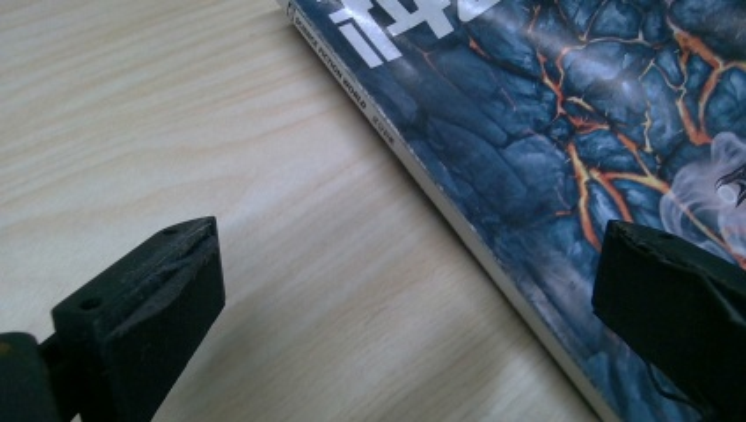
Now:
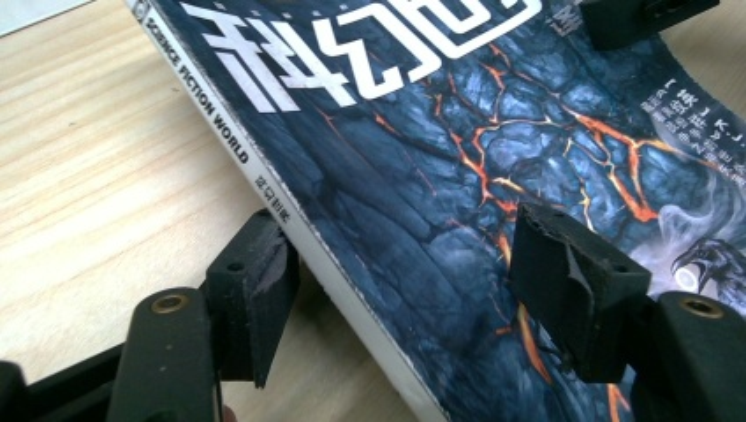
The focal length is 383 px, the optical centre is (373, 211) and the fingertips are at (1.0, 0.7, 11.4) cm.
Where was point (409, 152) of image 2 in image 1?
[495, 73]
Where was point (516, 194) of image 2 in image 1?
[586, 112]
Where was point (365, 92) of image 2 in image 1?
[463, 14]
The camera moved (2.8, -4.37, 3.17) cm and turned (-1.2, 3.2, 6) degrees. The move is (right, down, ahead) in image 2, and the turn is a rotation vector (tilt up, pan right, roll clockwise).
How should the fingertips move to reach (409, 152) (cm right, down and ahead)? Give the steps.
Same point in image 1: (495, 73)
Lens distortion: small
Without the rotation = (495, 73) rotated by (1.2, -3.2, -6) degrees = (457, 55)
Parallax in y = 55 − 152 = -97 px
Pixels from centre = 55 − 211 = -156 px
Depth = (focal length × move down − pixels from centre × move ahead) / parallax = (383 × (-4.37) − (-156) × 3.17) / (-97) = (-1673.71 − (-494.52)) / (-97) = -1179.19 / (-97) = 12.2 cm
Right of the camera = (x − centre x) × depth / focal length = (409 − 373) × 12.2 / 383 = 1.1 cm
Down from the camera = (y − centre y) × depth / focal length = (152 − 211) × 12.2 / 383 = -1.9 cm
Offset = (right, down, depth) − fingertips = (1.1, -1.9, 12.2) − (1.0, 0.7, 11.4) = (0.1, -2.6, 0.8) cm
Between the fingers? no
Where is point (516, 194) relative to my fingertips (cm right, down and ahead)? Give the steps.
Same point in image 1: (586, 112)
Lens distortion: small
Without the rotation = (586, 112) rotated by (1.2, -3.2, -6) degrees = (549, 86)
Parallax in y = 86 − 194 = -108 px
Pixels from centre = 86 − 211 = -125 px
Depth = (focal length × move down − pixels from centre × move ahead) / parallax = (383 × (-4.37) − (-125) × 3.17) / (-108) = (-1673.71 − (-396.25)) / (-108) = -1277.46 / (-108) = 11.8 cm
Right of the camera = (x − centre x) × depth / focal length = (516 − 373) × 11.8 / 383 = 4.4 cm
Down from the camera = (y − centre y) × depth / focal length = (194 − 211) × 11.8 / 383 = -0.5 cm
Offset = (right, down, depth) − fingertips = (4.4, -0.5, 11.8) − (1.0, 0.7, 11.4) = (3.4, -1.2, 0.4) cm
Between the fingers? maybe
